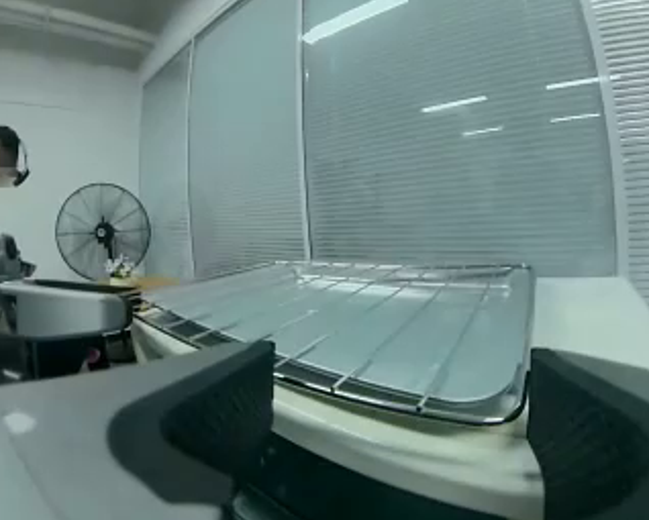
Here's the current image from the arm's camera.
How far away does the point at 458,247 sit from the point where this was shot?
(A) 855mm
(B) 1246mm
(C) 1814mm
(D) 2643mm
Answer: A
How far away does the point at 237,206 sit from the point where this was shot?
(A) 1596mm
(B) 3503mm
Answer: A
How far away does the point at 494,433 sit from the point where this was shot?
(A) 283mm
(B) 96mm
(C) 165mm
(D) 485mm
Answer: B
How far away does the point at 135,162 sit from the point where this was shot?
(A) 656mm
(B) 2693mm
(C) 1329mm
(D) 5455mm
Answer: B
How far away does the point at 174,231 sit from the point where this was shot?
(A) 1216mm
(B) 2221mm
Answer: B
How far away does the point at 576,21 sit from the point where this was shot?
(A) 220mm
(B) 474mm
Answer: B
